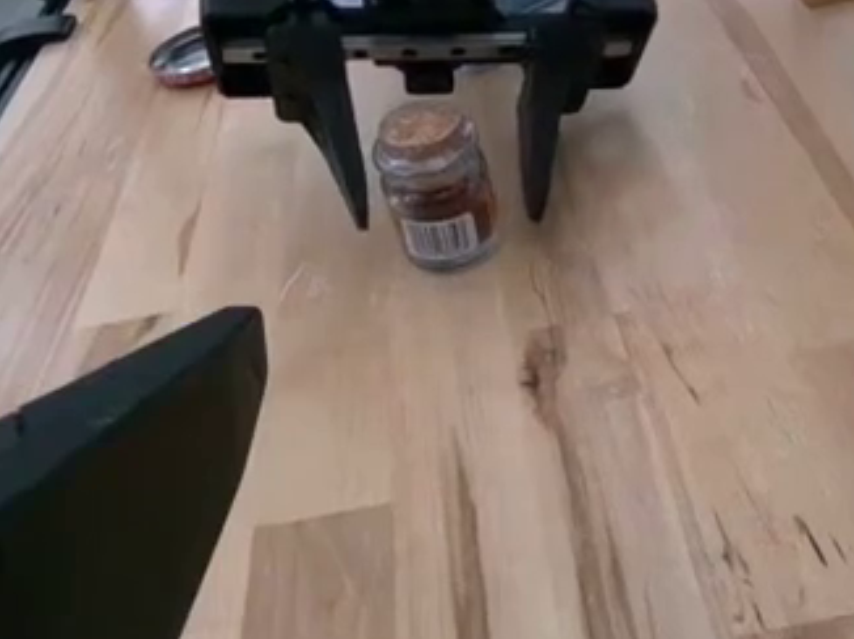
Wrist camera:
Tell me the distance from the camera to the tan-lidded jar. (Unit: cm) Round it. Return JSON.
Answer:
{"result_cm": 30}
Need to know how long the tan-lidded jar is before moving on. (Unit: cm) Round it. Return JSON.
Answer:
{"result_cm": 7}
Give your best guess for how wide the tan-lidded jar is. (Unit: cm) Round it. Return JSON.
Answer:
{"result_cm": 4}
